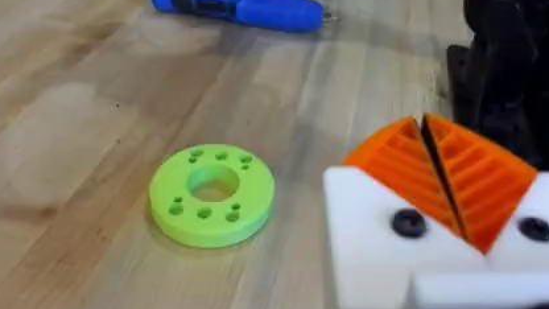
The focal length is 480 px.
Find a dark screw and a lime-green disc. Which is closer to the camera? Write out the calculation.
Dark screw: pixel (408, 221), depth ≈ 11.6 cm
Lime-green disc: pixel (211, 188), depth ≈ 36.0 cm
Compare the depths: 11.6 < 36.0
Closer: dark screw
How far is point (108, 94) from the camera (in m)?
0.449
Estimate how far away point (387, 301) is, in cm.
9.3
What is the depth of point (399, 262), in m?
0.103
